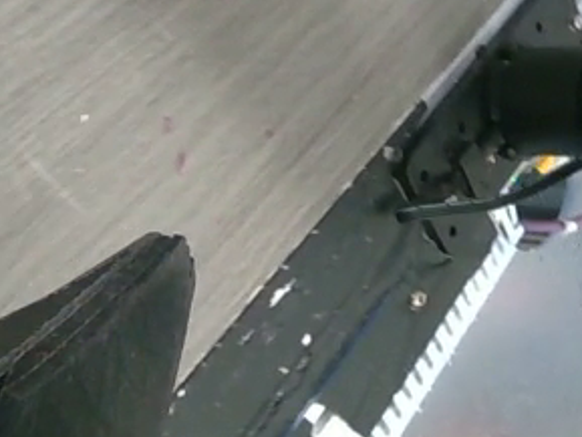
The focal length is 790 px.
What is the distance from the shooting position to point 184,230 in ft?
1.058

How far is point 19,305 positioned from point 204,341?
3.09 inches

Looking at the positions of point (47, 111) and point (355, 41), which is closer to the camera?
point (47, 111)

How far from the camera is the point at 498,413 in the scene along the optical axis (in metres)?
0.485

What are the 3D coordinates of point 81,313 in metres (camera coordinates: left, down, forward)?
(0.026, 0.012, 0.107)

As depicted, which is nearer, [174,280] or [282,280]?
[174,280]

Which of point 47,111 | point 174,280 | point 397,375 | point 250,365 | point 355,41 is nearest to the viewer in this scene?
point 174,280

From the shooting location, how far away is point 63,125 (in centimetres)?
28.6

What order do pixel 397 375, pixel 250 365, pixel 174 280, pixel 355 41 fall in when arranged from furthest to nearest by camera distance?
pixel 397 375 > pixel 355 41 > pixel 250 365 > pixel 174 280

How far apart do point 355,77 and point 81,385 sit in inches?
11.58

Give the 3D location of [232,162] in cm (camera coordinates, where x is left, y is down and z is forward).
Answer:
(2.3, -2.4, 33.5)

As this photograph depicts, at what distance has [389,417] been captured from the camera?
0.414 m

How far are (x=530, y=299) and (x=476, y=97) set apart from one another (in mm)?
146

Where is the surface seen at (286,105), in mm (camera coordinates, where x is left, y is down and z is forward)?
(1, -50, 351)

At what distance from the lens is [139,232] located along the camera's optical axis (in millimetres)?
310

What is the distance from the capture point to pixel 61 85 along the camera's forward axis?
0.930 feet

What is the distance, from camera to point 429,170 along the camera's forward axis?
1.345 feet

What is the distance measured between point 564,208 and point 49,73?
0.362m

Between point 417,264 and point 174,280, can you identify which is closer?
point 174,280

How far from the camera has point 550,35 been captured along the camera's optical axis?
1.565 ft

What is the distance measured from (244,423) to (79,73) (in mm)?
163

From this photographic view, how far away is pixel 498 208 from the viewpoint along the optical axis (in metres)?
0.425

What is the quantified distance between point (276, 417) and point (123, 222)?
0.120 metres
